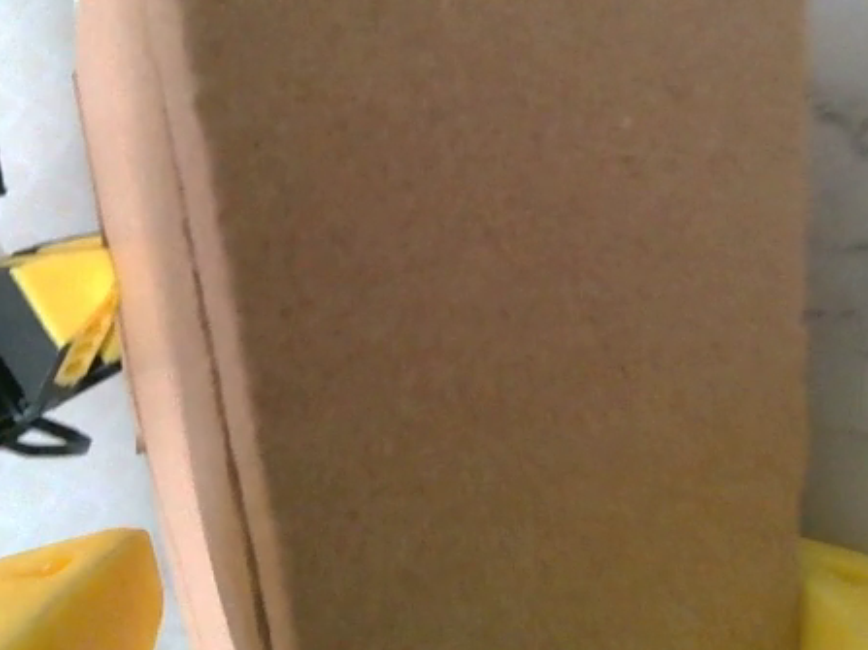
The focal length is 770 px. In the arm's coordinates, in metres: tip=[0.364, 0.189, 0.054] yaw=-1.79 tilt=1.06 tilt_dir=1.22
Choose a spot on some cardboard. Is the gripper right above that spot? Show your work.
Cardboard: pixel (441, 78)
Spot straight below the gripper: (689, 478)
Error right in the picture ≈ 0.019 m (measured parallel to the ground, though from here the point appears left of the landing spot)
Error up in the picture ≈ 0.059 m
Picture right, in the arm's axes = (cos(yaw), sin(yaw)) = (cos(-1.79), sin(-1.79)) = (-0.217, -0.976)
Picture up, in the arm's axes = (-sin(yaw), cos(yaw)) = (0.976, -0.217)
Move = error right × picture right + error up × picture up = 0.019 × (-0.217, -0.976) + 0.059 × (0.976, -0.217) = (0.053, -0.031) m
New position = tip + move = (0.364, 0.189) + (0.053, -0.031) = (0.417, 0.158) m
Distance to move = √(0.053² + (-0.031)²) = 0.061 m
Lined up (within 0.02 m)? 0.061 ≥ 0.02, so no
